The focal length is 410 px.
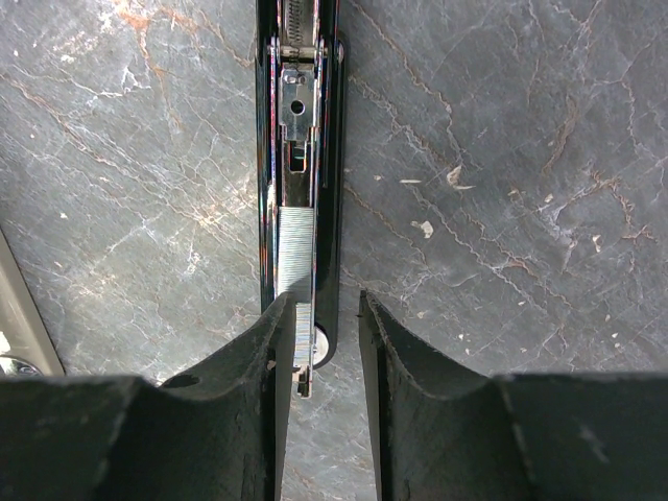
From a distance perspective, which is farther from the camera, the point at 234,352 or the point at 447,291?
the point at 447,291

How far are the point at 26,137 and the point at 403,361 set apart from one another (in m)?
0.167

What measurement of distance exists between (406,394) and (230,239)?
0.424 ft

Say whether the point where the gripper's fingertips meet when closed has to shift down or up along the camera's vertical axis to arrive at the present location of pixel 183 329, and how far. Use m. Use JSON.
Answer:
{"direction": "down", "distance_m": 0.021}

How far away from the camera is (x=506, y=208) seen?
171 millimetres

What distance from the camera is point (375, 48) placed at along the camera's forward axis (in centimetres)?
14.2

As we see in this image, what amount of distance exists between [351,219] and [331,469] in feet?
0.569

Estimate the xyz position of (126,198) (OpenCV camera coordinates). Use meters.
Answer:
(-0.086, -0.022, 0.170)

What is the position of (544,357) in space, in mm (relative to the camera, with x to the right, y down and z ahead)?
(110, 55, 211)

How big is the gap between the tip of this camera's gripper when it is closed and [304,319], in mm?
19

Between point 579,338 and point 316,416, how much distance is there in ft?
0.480

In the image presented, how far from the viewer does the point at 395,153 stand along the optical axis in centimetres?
16.0

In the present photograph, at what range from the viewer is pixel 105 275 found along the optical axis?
0.616ft

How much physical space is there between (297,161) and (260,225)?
0.042 meters

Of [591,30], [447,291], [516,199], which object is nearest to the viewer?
[591,30]

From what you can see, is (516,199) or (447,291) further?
(447,291)

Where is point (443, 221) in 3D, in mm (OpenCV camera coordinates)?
(47, -12, 174)

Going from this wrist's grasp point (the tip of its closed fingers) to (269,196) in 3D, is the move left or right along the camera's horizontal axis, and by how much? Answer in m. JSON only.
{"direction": "left", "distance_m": 0.020}

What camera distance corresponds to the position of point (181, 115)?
153 mm

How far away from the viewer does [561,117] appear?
0.153 meters

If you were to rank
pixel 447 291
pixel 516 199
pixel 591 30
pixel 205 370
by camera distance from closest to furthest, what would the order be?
pixel 205 370 → pixel 591 30 → pixel 516 199 → pixel 447 291

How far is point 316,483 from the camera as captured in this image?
10.42 inches

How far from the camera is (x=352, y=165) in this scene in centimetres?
16.2

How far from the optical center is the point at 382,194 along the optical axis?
0.168m

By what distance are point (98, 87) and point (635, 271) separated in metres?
0.239

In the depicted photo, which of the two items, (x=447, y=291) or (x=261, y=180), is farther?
(x=447, y=291)

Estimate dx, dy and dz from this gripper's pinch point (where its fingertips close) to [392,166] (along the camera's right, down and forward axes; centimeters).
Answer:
(2.6, -5.2, 1.3)
